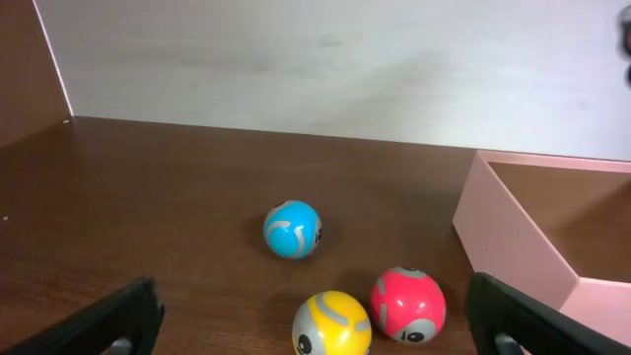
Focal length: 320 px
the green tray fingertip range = Not in view.
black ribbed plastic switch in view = No.
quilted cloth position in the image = No quilted cloth in this image.
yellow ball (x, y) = 331,325
